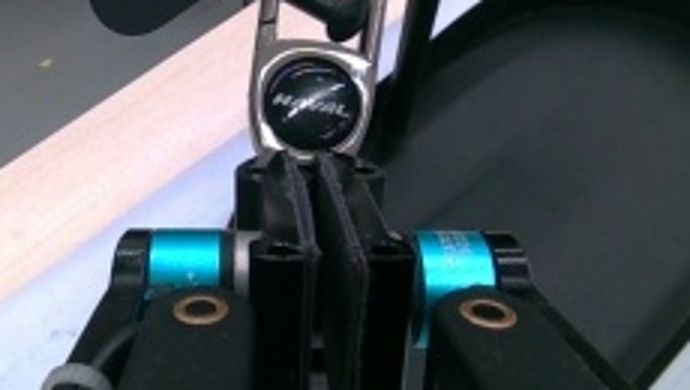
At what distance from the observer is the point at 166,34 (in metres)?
1.21

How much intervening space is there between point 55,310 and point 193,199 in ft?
0.27

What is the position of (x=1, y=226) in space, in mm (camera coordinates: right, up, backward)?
(-180, -17, -319)

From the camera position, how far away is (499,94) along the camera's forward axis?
1.096 ft

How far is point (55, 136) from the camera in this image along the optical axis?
1.141 feet

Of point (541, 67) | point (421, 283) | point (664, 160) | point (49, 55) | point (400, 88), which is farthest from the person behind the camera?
point (49, 55)

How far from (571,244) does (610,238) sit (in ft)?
0.05

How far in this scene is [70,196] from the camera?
0.33 metres

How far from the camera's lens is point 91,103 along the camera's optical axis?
3.704 ft

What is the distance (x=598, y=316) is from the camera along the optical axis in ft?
0.91

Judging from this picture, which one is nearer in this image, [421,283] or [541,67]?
[421,283]

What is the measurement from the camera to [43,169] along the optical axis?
0.34 m

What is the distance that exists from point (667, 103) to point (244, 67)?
0.21 metres

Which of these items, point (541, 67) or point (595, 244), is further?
point (541, 67)

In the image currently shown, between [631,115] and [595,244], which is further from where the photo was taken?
[631,115]

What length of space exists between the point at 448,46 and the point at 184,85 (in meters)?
0.15

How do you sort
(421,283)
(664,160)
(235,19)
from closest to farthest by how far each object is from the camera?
(421,283) < (664,160) < (235,19)

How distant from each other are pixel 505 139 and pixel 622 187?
5.3 centimetres

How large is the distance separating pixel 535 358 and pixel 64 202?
0.31 metres

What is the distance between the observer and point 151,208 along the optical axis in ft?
0.99

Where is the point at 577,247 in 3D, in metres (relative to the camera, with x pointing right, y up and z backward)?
(0.096, -0.022, -0.294)

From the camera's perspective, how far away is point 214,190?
12.14 inches

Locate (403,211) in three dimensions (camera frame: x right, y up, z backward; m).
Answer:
(0.025, -0.007, -0.300)
